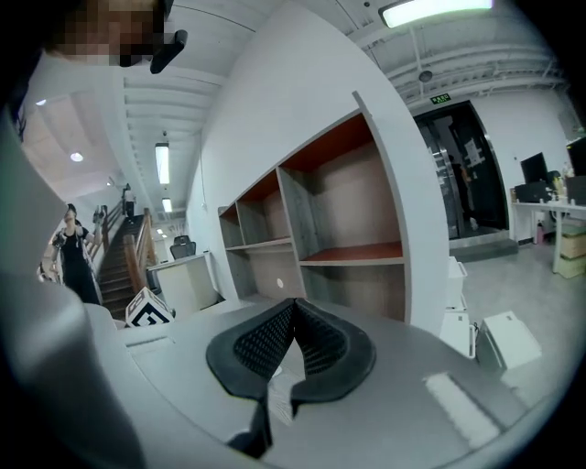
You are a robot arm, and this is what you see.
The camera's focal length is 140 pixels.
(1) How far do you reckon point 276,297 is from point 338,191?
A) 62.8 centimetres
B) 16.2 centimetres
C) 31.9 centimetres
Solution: A)
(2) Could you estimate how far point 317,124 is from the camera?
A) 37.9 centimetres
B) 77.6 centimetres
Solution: A)
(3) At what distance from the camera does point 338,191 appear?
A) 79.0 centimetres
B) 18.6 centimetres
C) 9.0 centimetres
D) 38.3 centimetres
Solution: D)
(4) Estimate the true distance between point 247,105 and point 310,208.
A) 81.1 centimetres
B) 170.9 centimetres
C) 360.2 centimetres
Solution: A)
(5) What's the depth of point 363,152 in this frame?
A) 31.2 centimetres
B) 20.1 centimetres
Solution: A)
